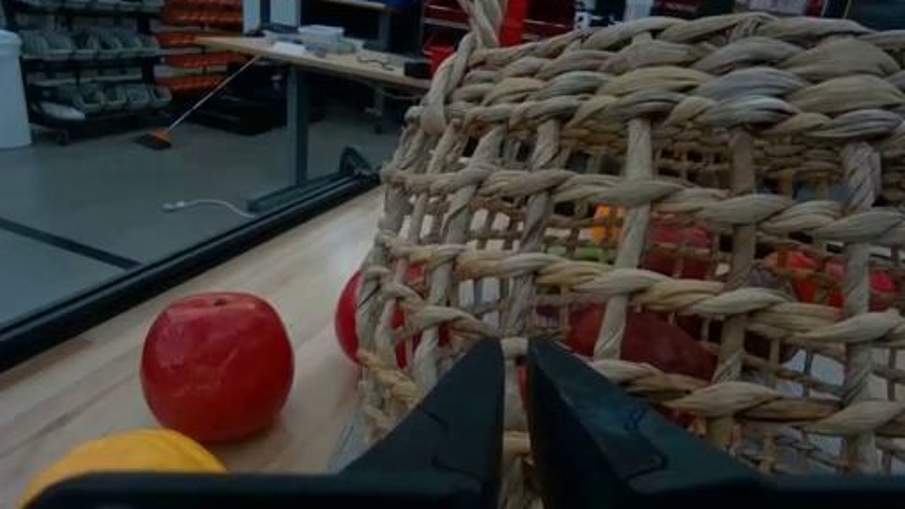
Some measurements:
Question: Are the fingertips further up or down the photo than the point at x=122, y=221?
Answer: The fingertips are further down in the photo.

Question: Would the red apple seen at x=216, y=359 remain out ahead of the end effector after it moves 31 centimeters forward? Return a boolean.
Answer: False

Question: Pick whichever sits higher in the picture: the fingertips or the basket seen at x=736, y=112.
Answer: The basket seen at x=736, y=112 is higher in the picture.

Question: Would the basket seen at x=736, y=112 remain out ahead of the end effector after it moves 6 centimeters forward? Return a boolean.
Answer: False

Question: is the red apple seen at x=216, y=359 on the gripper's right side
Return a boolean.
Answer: False

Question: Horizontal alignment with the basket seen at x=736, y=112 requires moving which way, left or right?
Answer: Right for the basket seen at x=736, y=112.

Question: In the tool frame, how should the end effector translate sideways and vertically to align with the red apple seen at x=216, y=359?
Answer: Shift 13.6 centimeters to the left and 8.4 centimeters down.

